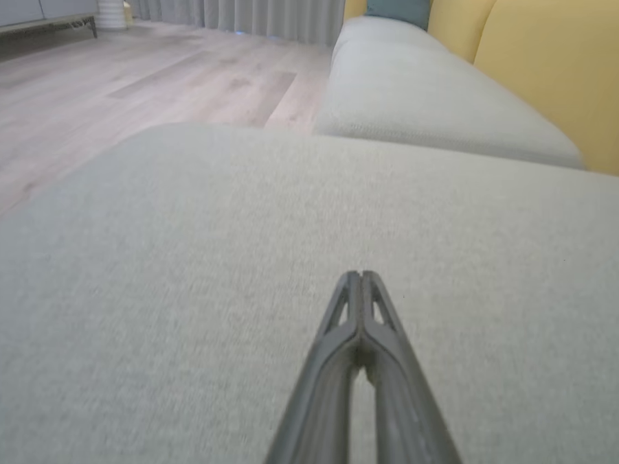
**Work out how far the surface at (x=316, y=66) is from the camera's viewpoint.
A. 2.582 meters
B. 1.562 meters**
A

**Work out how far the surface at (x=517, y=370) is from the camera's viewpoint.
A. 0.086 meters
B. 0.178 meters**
B

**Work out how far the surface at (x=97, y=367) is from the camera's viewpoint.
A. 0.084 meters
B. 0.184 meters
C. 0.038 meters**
B

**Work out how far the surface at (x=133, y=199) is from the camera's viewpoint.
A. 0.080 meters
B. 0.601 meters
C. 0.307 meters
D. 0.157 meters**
C

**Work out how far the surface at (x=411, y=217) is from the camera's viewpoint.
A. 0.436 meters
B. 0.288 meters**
B

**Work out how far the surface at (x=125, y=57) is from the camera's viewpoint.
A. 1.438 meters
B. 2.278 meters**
B

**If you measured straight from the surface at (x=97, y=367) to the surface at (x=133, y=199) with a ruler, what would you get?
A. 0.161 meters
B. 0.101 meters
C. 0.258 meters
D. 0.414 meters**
A

